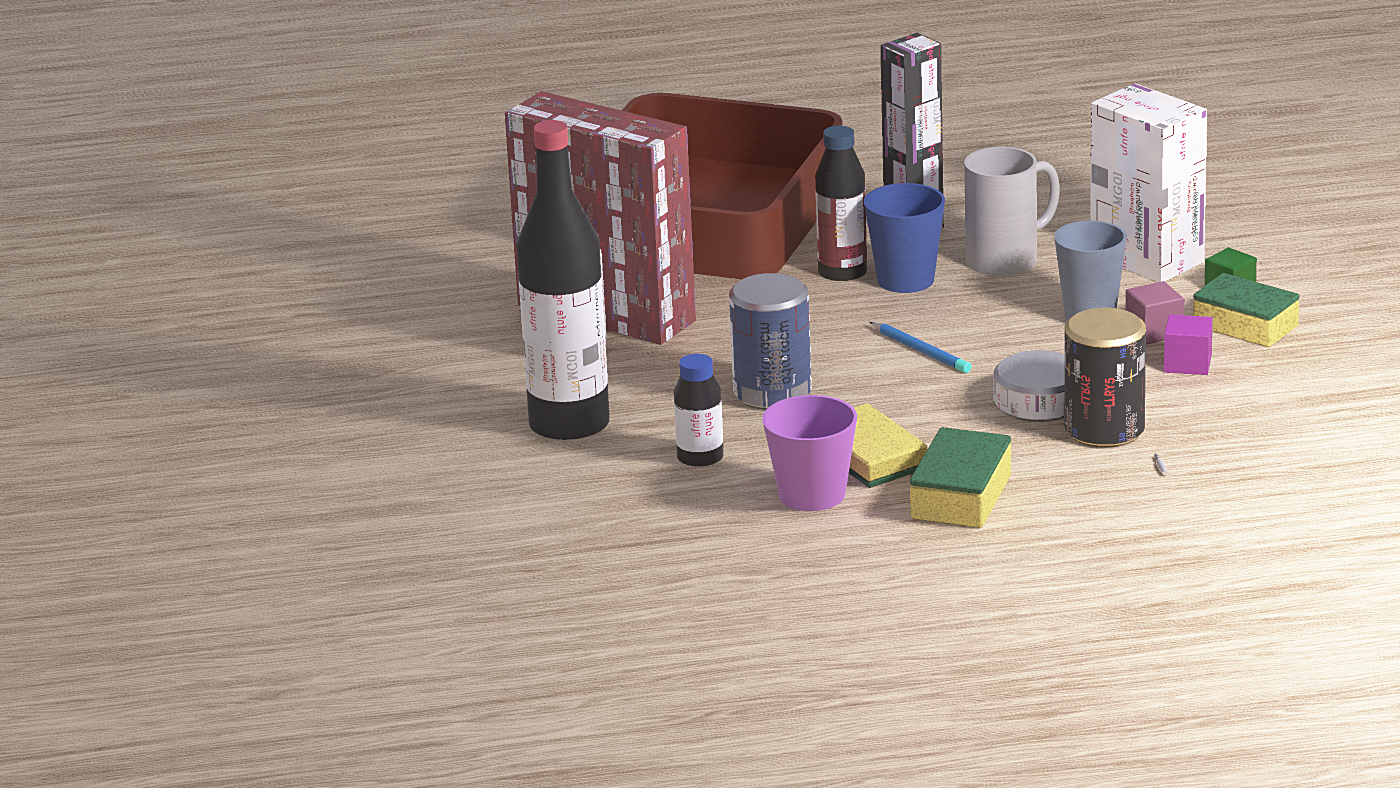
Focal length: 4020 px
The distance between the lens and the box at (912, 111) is 401 cm.
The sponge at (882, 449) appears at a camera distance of 364 cm.
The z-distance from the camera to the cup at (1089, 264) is 384 cm.
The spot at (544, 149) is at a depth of 362 cm.
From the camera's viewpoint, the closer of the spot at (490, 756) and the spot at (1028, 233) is the spot at (490, 756).
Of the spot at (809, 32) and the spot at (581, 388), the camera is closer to the spot at (581, 388).
